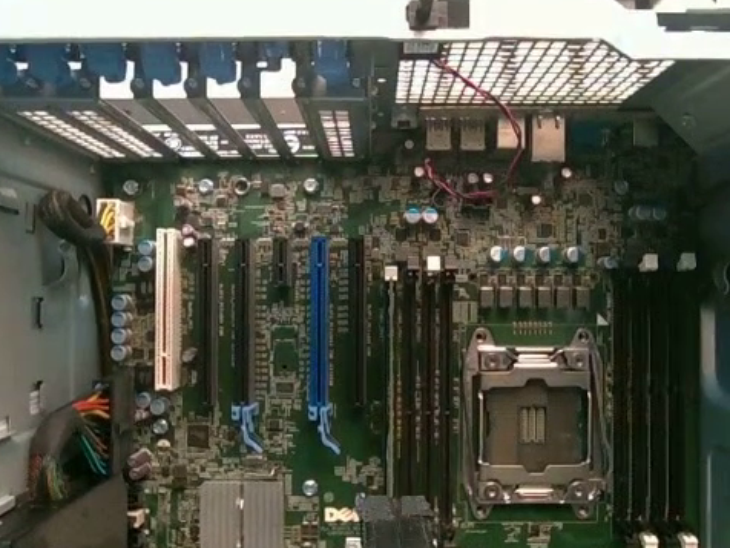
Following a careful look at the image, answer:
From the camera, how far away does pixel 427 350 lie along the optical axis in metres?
0.327

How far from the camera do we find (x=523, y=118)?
306mm

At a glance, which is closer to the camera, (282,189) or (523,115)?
(523,115)

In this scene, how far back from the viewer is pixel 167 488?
0.329 m

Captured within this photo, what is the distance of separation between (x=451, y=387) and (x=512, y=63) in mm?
168

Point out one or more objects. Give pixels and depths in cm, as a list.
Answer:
- empty processor socket (532, 421): 32.6 cm

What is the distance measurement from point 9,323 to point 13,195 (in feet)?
0.178

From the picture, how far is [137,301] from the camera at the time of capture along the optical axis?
333 millimetres

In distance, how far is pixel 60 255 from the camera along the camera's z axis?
0.959 ft

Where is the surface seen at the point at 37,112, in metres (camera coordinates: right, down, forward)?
(-0.133, -0.065, 0.244)

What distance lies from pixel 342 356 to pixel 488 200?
11.6cm

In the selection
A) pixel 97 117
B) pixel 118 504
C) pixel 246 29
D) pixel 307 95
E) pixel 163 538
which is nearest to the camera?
pixel 246 29

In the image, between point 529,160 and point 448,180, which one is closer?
point 529,160

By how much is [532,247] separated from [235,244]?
0.532 feet

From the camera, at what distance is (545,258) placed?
1.058ft

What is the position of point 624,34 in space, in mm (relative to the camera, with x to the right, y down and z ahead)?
(84, -77, 194)

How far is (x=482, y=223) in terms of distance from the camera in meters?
0.333

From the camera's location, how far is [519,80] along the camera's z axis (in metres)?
0.263
